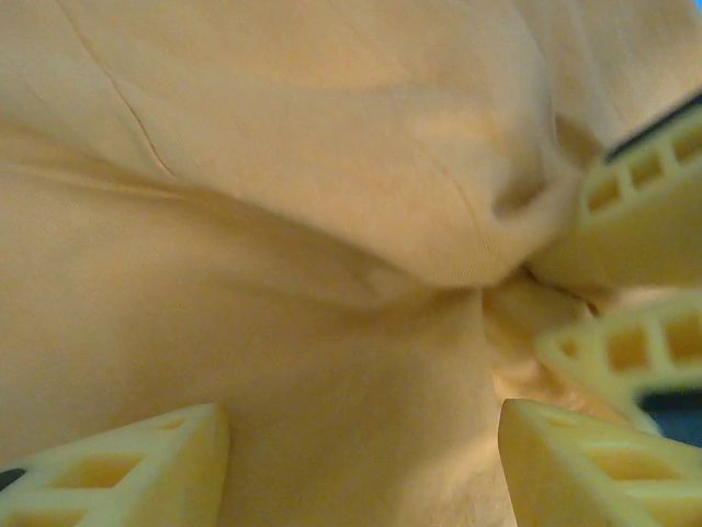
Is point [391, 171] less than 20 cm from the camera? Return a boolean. True
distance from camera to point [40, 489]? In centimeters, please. Close to 6.0 cm.
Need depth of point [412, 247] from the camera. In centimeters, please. Point [412, 247] sits about 11.6 cm away.
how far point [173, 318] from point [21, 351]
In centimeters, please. Around 3.5 cm.
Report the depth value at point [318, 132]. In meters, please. Close to 0.114 m.
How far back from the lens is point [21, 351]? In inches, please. Around 4.0 in.
